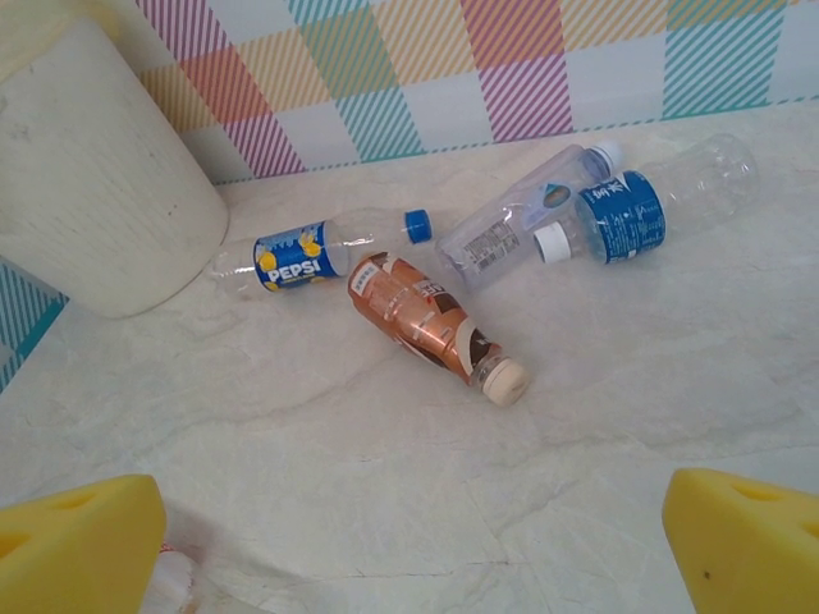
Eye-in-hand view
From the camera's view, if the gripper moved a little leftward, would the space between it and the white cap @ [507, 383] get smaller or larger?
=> larger
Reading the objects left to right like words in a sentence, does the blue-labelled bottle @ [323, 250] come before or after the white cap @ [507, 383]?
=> before
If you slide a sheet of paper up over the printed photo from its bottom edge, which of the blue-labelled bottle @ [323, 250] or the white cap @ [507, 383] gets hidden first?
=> the white cap
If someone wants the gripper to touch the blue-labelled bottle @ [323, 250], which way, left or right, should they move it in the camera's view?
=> left
